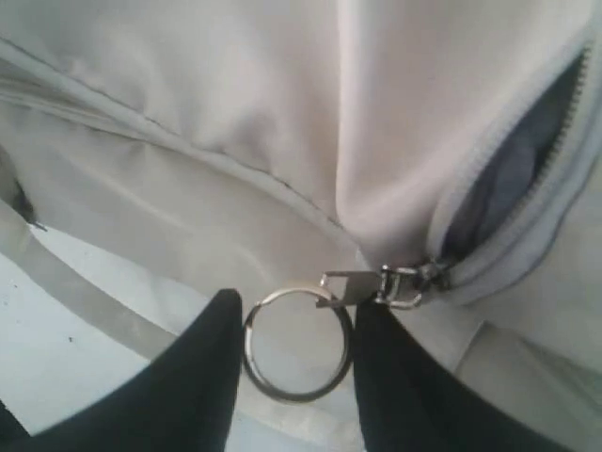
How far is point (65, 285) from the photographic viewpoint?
1.035ft

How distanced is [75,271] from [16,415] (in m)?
0.115

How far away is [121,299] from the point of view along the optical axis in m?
0.297

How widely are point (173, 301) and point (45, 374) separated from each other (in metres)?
0.118

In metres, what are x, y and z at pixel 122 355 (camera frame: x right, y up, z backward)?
(-0.112, -0.094, -0.295)

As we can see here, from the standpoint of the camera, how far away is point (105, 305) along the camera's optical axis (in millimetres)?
302

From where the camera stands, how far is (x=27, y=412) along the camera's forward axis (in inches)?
12.72

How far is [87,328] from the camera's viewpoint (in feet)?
1.007

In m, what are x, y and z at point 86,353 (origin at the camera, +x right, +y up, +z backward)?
(-0.140, -0.097, -0.307)

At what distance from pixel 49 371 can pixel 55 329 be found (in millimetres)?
30

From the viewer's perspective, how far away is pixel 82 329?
30.9cm

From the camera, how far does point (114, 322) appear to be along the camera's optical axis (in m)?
0.298

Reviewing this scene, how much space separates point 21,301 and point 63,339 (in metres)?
0.046

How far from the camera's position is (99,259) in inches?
12.00
